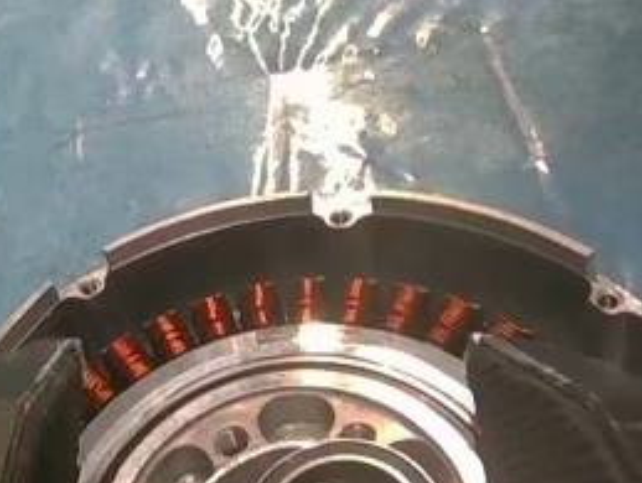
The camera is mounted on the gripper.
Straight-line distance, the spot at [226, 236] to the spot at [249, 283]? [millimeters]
Looks like 7 millimeters.

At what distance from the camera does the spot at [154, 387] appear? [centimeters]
Around 11.7 centimeters.

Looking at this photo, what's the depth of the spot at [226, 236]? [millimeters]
129 millimeters.

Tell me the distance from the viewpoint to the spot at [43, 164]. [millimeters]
Close to 204 millimeters.

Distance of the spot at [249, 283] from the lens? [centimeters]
Around 12.8 centimeters.

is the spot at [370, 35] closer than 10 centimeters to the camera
no

